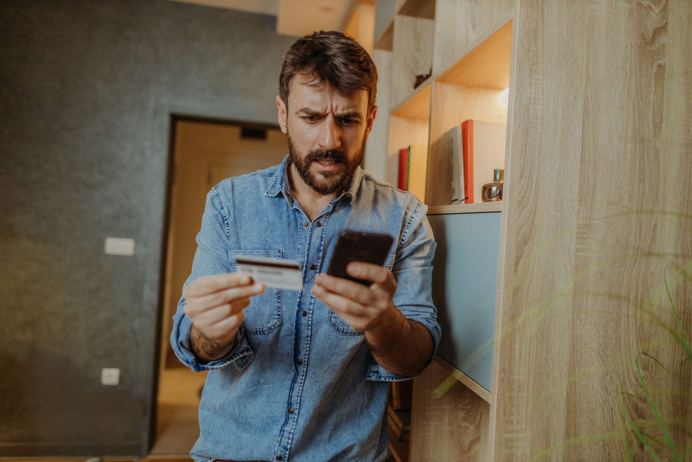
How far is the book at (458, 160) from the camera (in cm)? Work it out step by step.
Opposite edges: (455, 126), (458, 203)
Physical size ≈ 22.8 cm
Size in the image = √((458 - 455)² + (203 - 126)²) = 77 px
Focal length ≈ 390 px
Depth = focal length × physical size / size in the image = 390 × 22.8 / 77 = 115.5 cm
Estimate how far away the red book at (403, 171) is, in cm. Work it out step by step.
Opposite edges: (404, 148), (402, 190)
Physical size ≈ 18.2 cm
Size in the image = √((404 - 402)² + (190 - 148)²) = 42 px
Depth = focal length × physical size / size in the image = 390 × 18.2 / 42 = 169.0 cm
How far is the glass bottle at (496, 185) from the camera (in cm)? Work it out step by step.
Opposite edges: (494, 169), (492, 201)
Physical size ≈ 7.9 cm
Size in the image = √((494 - 492)² + (201 - 169)²) = 32 px
Depth = focal length × physical size / size in the image = 390 × 7.9 / 32 = 96.3 cm
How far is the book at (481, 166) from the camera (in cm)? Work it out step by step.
Opposite edges: (479, 120), (479, 202)
Physical size ≈ 22.6 cm
Size in the image = 202 - 120 = 82 px
Depth = focal length × physical size / size in the image = 390 × 22.6 / 82 = 107.5 cm
